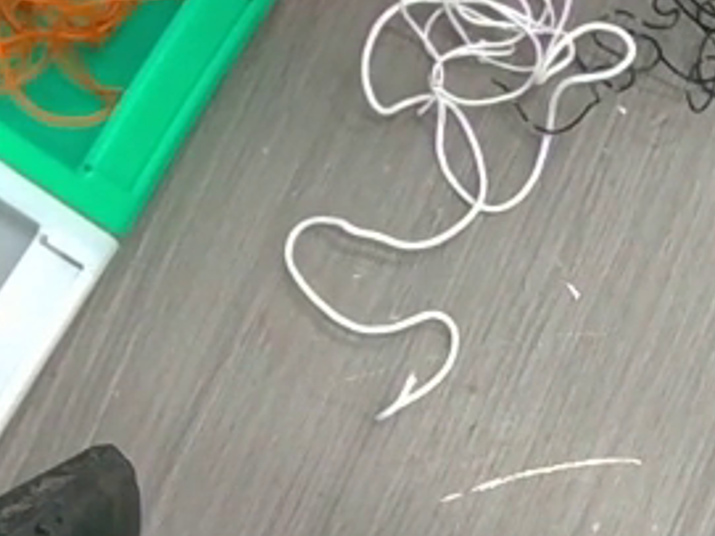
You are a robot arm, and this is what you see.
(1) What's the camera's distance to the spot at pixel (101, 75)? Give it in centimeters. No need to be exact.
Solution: About 47 cm from the camera.
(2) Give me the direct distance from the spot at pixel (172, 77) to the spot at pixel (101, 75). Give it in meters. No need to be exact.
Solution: About 0.05 m apart.
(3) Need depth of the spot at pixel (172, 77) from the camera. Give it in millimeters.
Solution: Close to 434 mm.
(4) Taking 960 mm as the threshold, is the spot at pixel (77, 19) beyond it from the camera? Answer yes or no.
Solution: no
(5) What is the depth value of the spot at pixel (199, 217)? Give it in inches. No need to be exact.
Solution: Depth: 18 in.
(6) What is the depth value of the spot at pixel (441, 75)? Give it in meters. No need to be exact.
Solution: I'd estimate 0.47 m.
